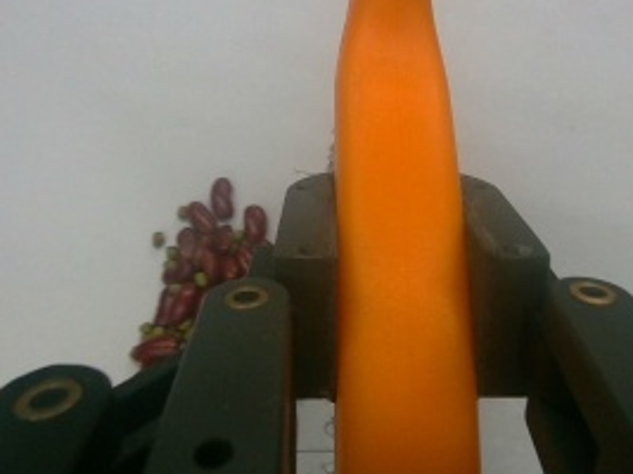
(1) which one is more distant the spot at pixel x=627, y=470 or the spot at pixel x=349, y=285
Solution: the spot at pixel x=349, y=285
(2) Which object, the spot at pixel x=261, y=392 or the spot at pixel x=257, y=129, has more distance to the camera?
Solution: the spot at pixel x=257, y=129
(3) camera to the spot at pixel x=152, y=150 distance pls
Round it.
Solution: 0.21m
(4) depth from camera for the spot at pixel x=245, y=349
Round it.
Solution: 0.06m
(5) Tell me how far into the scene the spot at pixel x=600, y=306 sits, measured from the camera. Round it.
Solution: 0.07m
